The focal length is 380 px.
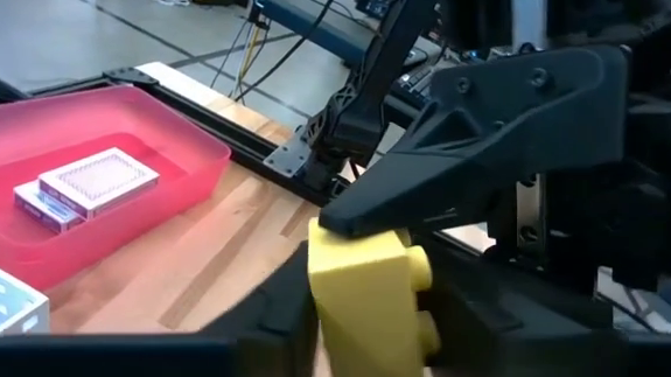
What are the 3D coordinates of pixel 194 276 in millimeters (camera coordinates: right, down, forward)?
(-147, 91, 391)

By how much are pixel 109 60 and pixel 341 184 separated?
2552mm

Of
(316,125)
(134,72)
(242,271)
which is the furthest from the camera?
(134,72)

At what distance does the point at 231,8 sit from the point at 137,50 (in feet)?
6.918

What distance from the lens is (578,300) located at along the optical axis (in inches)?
4.34

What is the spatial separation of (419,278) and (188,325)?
0.326 m

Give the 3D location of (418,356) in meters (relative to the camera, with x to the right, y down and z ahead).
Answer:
(0.017, 0.035, 0.079)

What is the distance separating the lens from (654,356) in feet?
0.116

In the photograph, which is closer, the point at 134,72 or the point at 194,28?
the point at 134,72

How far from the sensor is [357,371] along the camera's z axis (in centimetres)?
7.9

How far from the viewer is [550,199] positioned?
0.132 m

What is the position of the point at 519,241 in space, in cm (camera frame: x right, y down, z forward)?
(6.9, 2.0, 14.0)

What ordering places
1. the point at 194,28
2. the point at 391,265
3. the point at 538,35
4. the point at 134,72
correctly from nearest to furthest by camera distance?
the point at 391,265 < the point at 538,35 < the point at 134,72 < the point at 194,28

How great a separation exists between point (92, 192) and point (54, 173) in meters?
0.043

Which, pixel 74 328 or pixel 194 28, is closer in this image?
pixel 74 328

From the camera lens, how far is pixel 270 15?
1030 millimetres

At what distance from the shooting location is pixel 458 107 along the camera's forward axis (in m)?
0.126

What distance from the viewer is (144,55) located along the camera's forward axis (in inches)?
106.47

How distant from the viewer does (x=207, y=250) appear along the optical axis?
1.390 ft

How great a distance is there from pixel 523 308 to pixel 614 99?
6.4 cm

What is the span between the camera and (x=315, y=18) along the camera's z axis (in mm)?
989

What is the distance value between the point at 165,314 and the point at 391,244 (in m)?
0.333

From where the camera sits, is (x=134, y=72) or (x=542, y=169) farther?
(x=134, y=72)
